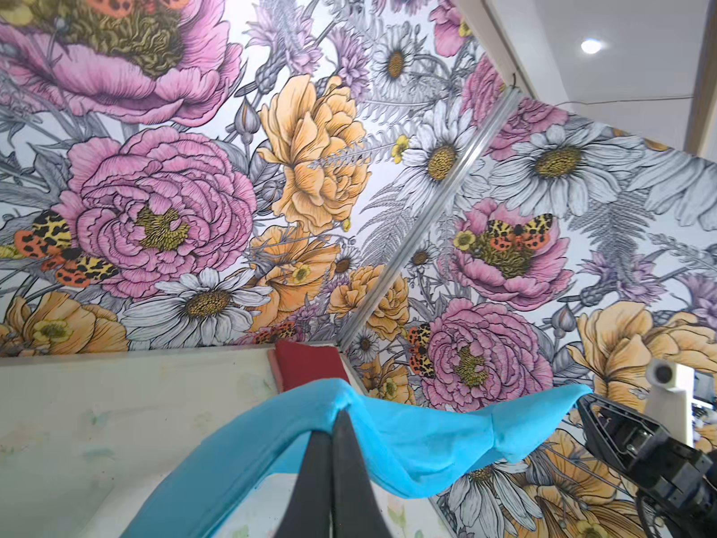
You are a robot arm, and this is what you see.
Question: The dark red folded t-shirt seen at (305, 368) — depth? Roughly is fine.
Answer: 34 inches.

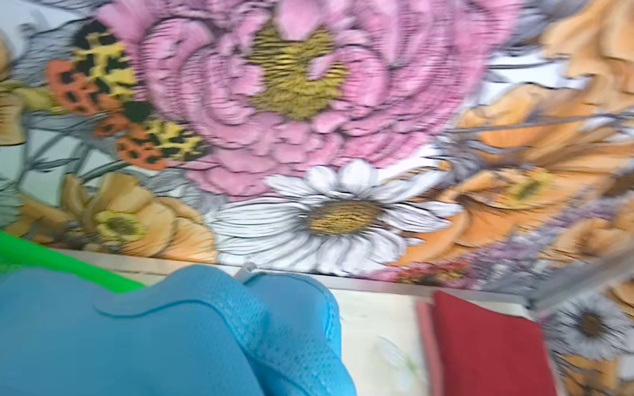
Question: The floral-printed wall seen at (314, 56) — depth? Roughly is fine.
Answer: 14 inches.

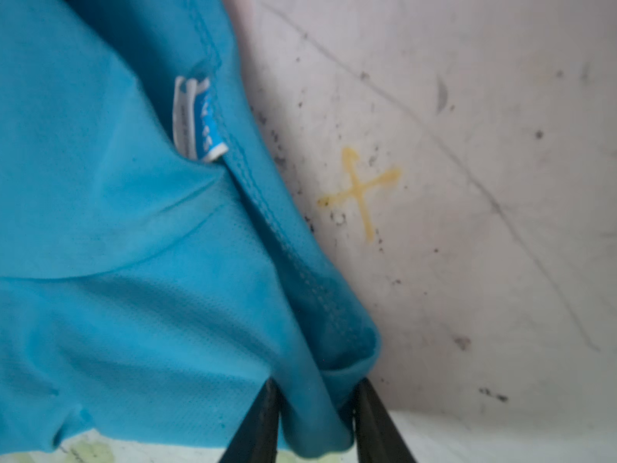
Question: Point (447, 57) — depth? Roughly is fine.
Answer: 3 inches.

